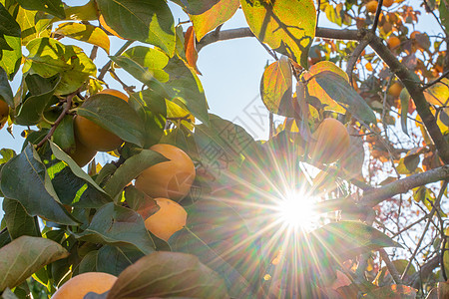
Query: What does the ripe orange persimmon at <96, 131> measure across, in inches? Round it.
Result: ~3 in
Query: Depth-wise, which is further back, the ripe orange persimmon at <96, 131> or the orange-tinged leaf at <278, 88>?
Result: the orange-tinged leaf
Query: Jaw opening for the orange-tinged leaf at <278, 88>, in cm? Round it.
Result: ~4 cm
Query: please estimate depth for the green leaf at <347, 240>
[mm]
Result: ~706 mm
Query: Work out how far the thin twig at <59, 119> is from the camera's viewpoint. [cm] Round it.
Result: ~77 cm
